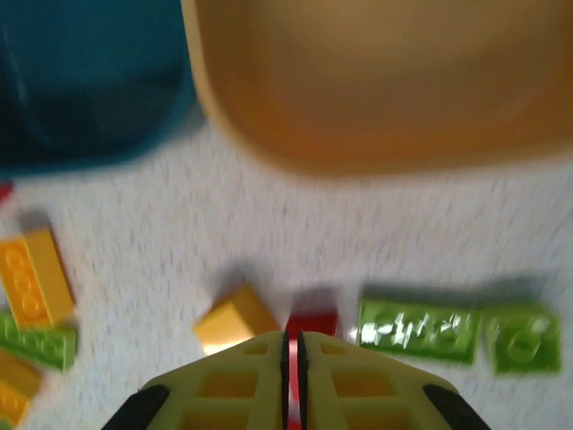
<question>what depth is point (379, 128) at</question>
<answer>~0.183 m</answer>
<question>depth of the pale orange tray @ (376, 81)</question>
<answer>~0.179 m</answer>
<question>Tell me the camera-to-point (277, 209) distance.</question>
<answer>~0.208 m</answer>
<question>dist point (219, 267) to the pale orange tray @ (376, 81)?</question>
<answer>~0.142 m</answer>
